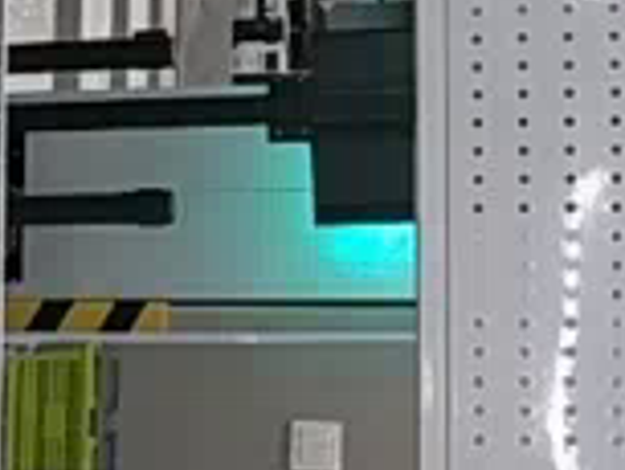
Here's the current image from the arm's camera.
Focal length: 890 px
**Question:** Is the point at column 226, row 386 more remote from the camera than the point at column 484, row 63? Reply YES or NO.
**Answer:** YES

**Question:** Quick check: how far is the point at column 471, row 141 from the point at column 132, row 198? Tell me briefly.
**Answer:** I get 1.27 meters.

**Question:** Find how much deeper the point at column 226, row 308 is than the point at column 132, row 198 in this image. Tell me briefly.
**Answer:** Looks like 0.46 meters.

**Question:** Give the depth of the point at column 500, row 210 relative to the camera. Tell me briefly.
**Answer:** Around 0.51 meters.

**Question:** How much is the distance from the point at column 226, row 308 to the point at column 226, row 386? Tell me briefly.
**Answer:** About 0.19 meters.

